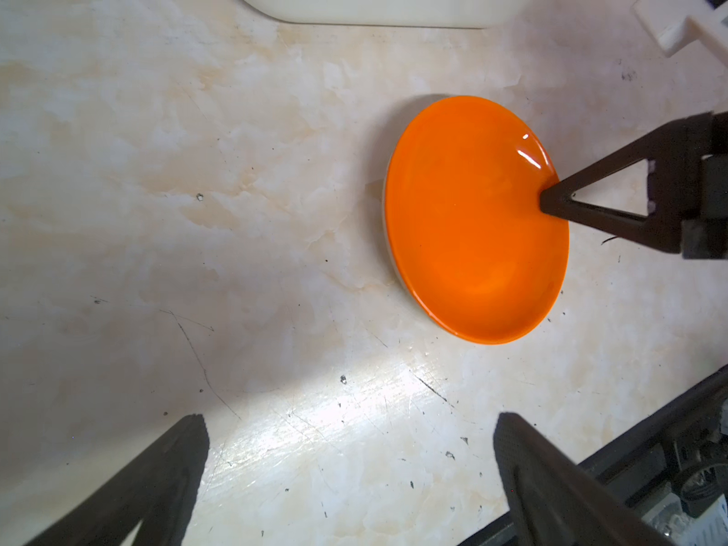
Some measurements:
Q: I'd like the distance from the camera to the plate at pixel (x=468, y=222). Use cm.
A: 22.1
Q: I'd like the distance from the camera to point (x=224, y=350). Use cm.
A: 15.9
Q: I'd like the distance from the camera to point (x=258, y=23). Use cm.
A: 17.5
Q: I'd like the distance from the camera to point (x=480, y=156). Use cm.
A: 22.5
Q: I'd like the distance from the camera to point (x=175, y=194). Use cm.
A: 15.3
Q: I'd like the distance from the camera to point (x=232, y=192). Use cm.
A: 16.4
